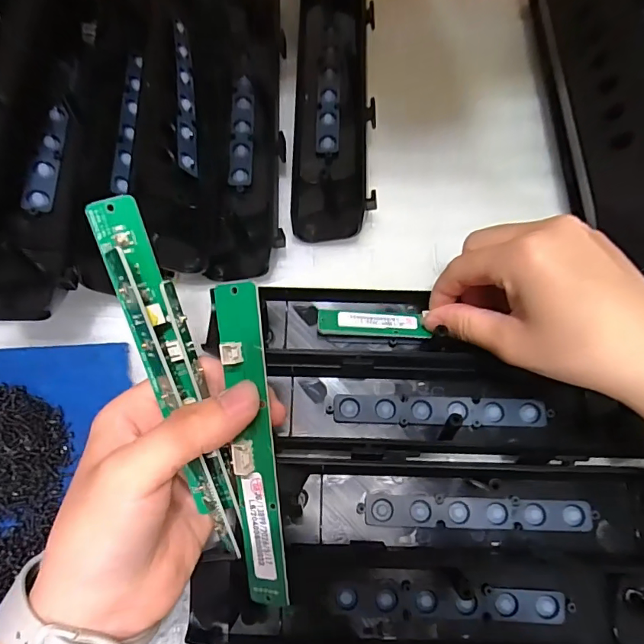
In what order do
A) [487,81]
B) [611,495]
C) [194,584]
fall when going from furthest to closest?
[487,81] → [611,495] → [194,584]

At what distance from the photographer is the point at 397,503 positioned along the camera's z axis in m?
0.25

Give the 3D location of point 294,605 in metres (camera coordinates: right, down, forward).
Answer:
(-0.015, 0.155, 0.225)

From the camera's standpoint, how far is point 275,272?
31.6 centimetres

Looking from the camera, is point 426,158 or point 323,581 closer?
point 323,581

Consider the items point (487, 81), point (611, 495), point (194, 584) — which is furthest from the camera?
point (487, 81)

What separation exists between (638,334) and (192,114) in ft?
1.00

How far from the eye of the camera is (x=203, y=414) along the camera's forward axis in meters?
0.16

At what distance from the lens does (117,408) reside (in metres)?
0.19

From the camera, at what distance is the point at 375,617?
22.4 cm

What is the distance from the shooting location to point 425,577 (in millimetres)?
235

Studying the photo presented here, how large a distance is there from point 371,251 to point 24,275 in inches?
8.36

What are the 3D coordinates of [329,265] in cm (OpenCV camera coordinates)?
(0.4, -3.4, 32.3)

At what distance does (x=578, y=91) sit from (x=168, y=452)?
0.35 meters

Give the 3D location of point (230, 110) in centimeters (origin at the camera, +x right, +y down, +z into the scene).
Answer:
(-6.9, -14.9, 36.8)

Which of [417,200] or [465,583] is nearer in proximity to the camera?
[465,583]

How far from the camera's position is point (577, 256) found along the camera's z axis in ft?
0.72

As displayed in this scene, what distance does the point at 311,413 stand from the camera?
0.28 meters

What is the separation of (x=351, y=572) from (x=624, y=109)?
1.059ft

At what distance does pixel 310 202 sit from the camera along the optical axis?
341mm

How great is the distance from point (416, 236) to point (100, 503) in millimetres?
263

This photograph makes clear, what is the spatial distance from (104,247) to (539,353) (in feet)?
0.66

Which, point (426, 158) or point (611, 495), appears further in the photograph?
point (426, 158)
